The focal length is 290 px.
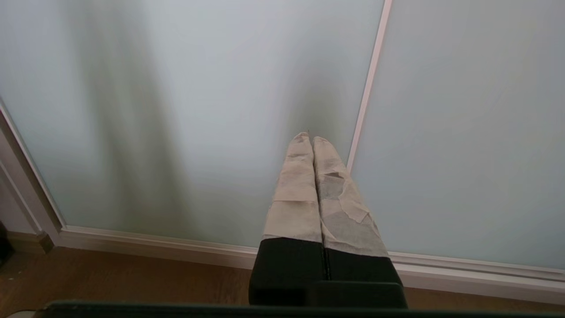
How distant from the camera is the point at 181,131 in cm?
63.0

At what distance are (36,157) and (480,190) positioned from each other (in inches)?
42.89

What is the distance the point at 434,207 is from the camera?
692 millimetres

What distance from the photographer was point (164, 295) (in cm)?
77.6

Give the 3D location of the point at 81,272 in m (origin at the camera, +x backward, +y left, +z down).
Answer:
(-0.821, 0.575, 0.328)

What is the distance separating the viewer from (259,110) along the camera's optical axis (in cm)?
58.2

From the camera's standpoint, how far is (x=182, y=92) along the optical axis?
1.896ft

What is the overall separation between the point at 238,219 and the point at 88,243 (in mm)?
491

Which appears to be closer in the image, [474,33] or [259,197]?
[474,33]

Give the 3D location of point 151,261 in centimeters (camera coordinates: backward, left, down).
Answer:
(-85.7, 38.6, 30.9)

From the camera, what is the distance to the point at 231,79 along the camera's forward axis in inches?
21.74

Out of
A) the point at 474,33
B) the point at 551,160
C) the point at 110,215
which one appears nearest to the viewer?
the point at 474,33

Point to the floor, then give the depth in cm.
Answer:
[110, 274], 81.9 cm

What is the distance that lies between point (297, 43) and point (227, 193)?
400 millimetres

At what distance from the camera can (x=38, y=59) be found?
0.568m

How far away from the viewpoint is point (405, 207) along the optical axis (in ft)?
2.293

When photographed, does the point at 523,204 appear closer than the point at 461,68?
No

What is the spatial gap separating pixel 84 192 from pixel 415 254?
93.4cm
